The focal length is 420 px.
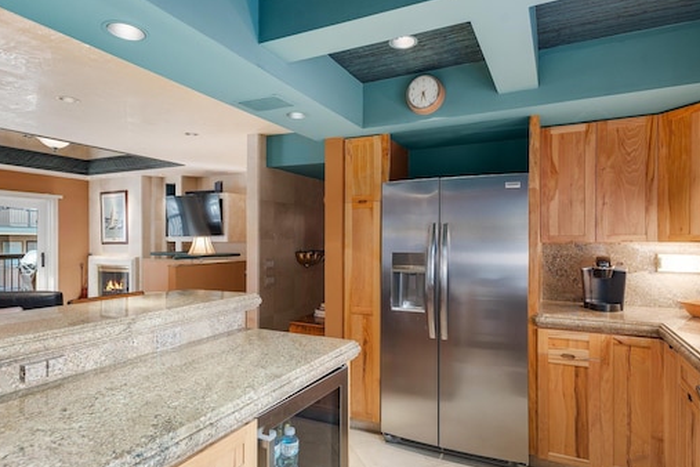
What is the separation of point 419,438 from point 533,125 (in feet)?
7.19

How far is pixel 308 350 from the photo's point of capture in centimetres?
165

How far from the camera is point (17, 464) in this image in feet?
2.64

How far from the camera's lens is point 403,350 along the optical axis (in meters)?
2.85

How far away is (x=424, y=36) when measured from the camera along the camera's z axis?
2.28 metres

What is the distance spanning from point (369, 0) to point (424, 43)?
78 centimetres

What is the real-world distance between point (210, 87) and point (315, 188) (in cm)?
271

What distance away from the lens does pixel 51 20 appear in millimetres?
1487

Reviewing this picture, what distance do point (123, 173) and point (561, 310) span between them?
620cm

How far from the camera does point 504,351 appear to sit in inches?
101

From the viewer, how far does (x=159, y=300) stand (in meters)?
1.93

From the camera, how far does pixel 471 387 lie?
2640mm

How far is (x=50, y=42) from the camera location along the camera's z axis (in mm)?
2251

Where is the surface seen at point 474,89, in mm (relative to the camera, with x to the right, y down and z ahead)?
(774, -897, 2621)

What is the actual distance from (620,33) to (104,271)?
745cm

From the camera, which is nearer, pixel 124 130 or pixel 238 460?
pixel 238 460

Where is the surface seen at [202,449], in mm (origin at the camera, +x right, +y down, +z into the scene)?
(-368, 539, 1028)

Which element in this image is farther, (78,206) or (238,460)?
(78,206)

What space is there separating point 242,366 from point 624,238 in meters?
2.40

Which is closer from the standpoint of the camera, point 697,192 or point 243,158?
point 697,192

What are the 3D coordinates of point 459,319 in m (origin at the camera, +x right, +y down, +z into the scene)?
(0.70, 0.56, 2.67)

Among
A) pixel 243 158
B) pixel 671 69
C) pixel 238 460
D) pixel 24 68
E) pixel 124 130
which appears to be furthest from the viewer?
pixel 243 158

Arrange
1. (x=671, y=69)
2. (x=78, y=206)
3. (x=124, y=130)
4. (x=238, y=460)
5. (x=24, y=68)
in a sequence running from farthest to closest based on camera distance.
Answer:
1. (x=78, y=206)
2. (x=124, y=130)
3. (x=24, y=68)
4. (x=671, y=69)
5. (x=238, y=460)
